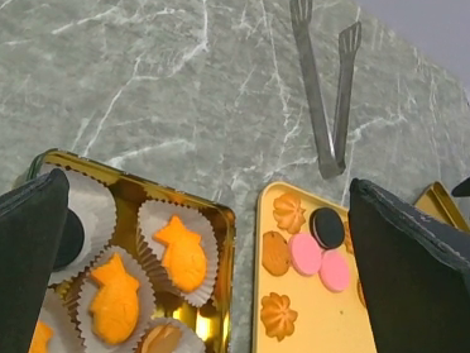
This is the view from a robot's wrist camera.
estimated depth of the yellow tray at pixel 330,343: 49.6cm.
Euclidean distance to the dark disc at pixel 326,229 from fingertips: 42.5cm.
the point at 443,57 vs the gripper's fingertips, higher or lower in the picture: Higher.
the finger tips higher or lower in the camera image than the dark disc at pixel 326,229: Higher.
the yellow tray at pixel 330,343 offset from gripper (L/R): Right 11.0cm.
